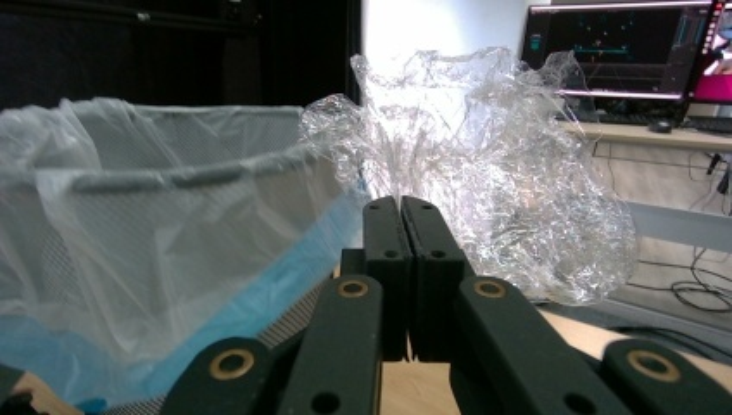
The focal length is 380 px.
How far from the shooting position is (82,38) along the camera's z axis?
1.030 meters

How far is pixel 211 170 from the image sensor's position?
6.66 inches

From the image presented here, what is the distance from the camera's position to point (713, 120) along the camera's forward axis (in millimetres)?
1334

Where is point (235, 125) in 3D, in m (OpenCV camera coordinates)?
(-0.126, -0.080, 0.366)

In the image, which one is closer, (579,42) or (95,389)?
(95,389)

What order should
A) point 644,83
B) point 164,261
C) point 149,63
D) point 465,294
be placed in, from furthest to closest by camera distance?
point 644,83 > point 149,63 > point 164,261 > point 465,294

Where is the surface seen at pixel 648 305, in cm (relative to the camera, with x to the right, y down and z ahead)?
(119.8, 41.5, 157.7)

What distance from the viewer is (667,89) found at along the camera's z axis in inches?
54.94

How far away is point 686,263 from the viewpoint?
1821 mm

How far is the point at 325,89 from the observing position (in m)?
1.519

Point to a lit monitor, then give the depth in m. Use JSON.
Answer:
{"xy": [622, 44], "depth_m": 1.403}

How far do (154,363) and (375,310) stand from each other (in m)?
0.136

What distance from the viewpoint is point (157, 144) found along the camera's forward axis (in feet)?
1.137

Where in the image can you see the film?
(510, 163)

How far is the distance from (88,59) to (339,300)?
132.7cm

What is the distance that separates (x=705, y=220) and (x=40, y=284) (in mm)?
1964

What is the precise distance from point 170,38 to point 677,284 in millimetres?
2285

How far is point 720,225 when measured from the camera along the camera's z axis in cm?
143.4

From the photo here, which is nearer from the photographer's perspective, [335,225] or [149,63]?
[335,225]
